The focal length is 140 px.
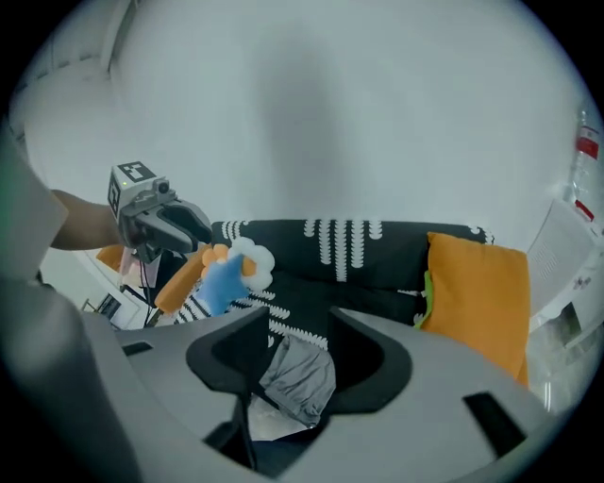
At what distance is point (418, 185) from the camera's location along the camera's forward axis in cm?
37.0

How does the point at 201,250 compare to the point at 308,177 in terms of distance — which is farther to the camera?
the point at 201,250

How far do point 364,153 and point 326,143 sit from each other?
0.13 meters

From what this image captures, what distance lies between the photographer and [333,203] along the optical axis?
0.54 metres

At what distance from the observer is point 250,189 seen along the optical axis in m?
0.65

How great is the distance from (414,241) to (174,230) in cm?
63.3

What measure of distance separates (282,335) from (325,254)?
15.02 inches

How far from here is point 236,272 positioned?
69.3cm

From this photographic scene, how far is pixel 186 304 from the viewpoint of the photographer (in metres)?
0.72

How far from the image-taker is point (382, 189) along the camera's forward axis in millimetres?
431

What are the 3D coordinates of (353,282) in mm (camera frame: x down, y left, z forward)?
(193, -232, 597)

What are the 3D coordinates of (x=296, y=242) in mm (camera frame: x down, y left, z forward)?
(17, 20, 641)

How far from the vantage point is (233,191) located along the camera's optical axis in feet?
2.30

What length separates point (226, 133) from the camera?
0.49 m

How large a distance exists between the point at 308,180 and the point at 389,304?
0.59 meters

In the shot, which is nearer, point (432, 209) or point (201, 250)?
point (432, 209)

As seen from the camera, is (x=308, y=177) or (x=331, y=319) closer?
(x=331, y=319)
